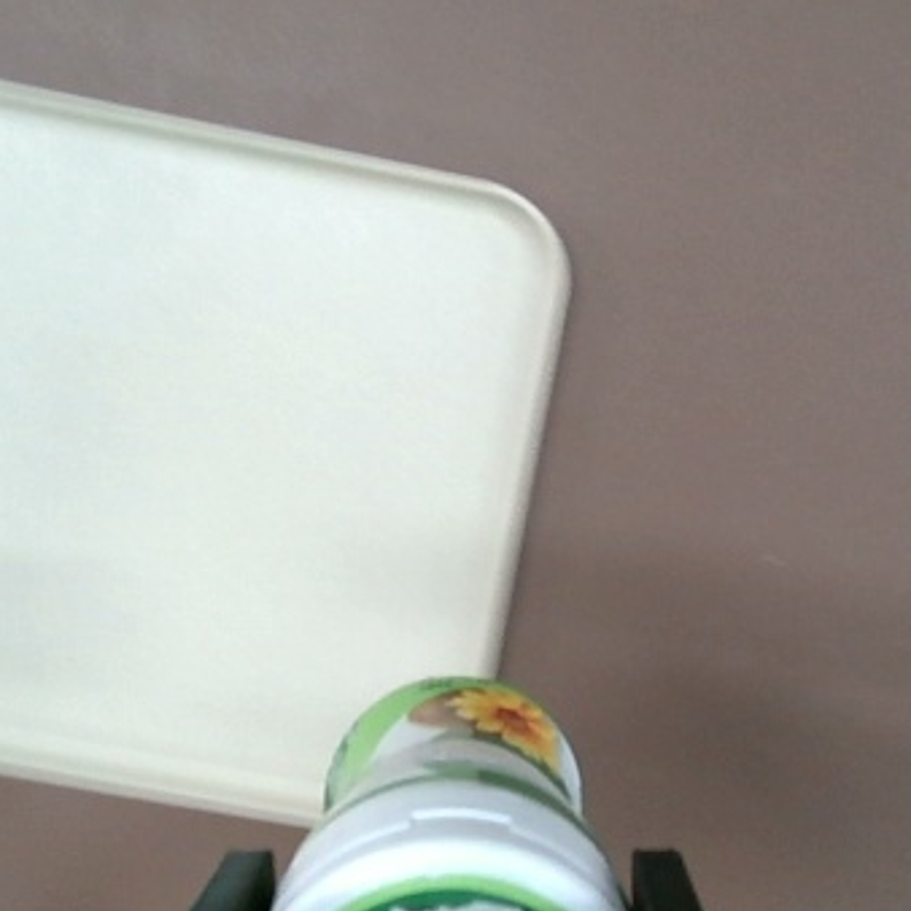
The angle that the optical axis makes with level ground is 82 degrees.
